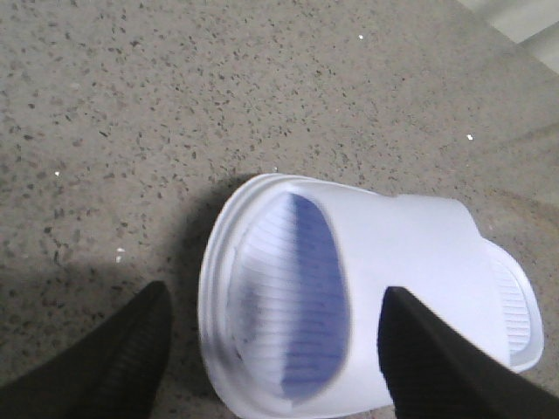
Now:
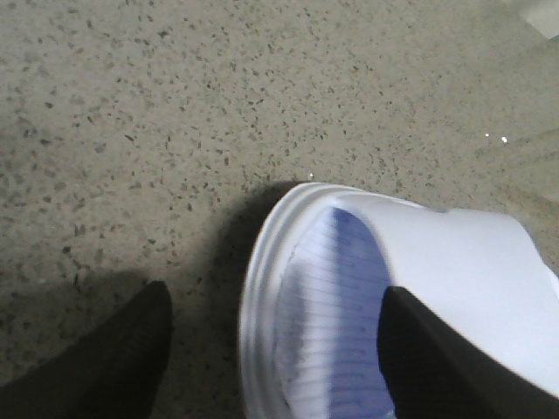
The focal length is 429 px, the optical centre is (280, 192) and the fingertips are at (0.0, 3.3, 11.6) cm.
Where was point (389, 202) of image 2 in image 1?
[341, 188]
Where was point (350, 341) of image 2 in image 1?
[309, 314]
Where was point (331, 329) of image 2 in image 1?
[290, 302]
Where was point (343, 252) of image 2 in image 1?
[302, 235]
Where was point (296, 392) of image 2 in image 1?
[253, 352]
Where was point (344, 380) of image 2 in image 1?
[302, 346]
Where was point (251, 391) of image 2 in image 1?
[209, 346]
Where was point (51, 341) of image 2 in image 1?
[35, 308]
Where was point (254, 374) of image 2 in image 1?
[211, 333]
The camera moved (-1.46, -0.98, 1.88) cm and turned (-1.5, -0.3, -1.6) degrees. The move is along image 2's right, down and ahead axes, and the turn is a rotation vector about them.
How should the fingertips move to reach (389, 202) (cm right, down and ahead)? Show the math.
Same point in image 1: (341, 188)
Lens distortion: small
With the camera's turn undone = (341, 188) rotated by (1.5, 0.3, 1.6) degrees = (344, 178)
Disparity in x = 344 - 389 = -45 px
Pixels from centre = 344 - 280 = 64 px
Depth = (focal length · move right - pixels from centre · move ahead) / disparity = (429 · (-1.46) - 64 · 1.88) / (-45) = (-626.34 - 120.32) / (-45) = -746.66 / (-45) = 16.6 cm
Right of the camera = (x - centre x) · depth / focal length = (389 - 280) · 16.6 / 429 = 4.2 cm
Down from the camera = (y - centre y) · depth / focal length = (202 - 192) · 16.6 / 429 = 0.4 cm
From the fingertips = (right, down, depth) - fingertips = (4.2, 0.4, 16.6) - (0.0, 3.3, 11.6) = (4.2, -2.9, 5.0) cm
Is that point where the fingertips would close? no
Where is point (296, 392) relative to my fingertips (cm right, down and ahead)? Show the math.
Same point in image 1: (253, 352)
Lens distortion: small
With the camera's turn undone = (253, 352) rotated by (1.5, 0.3, 1.6) degrees = (251, 339)
Disparity in y = 339 - 392 = -53 px
Pixels from centre = 339 - 192 = 147 px
Depth = (focal length · move down - pixels from centre · move ahead) / disparity = (429 · (-0.98) - 147 · 1.88) / (-53) = (-420.42 - 276.36) / (-53) = -696.78 / (-53) = 13.1 cm
Right of the camera = (x - centre x) · depth / focal length = (296 - 280) · 13.1 / 429 = 0.5 cm
Down from the camera = (y - centre y) · depth / focal length = (392 - 192) · 13.1 / 429 = 6.1 cm
From the fingertips = (right, down, depth) - fingertips = (0.5, 6.1, 13.1) - (0.0, 3.3, 11.6) = (0.5, 2.8, 1.5) cm
Is that point where the fingertips would close? no
